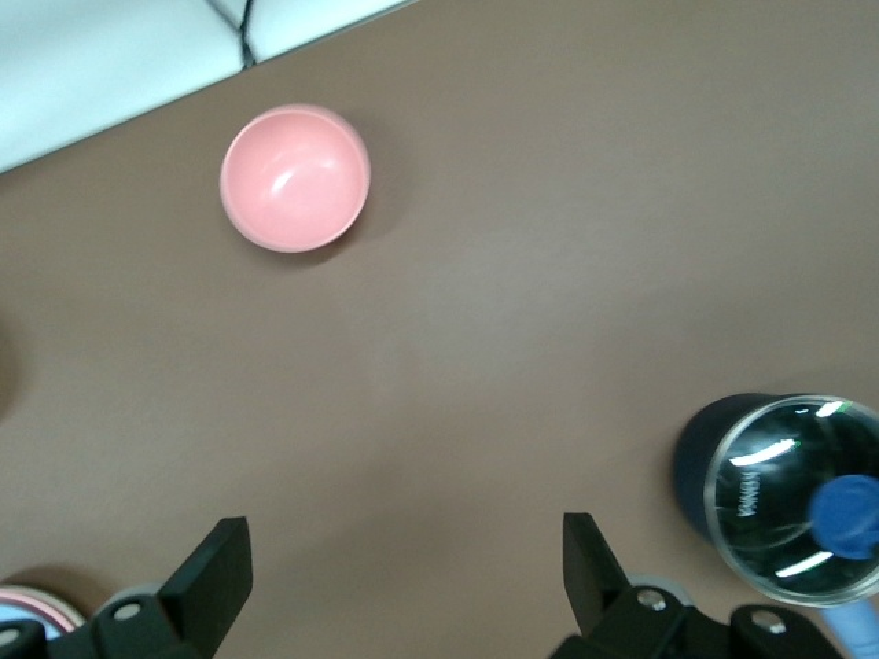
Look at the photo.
What's the pink plate's width? 14.7 cm
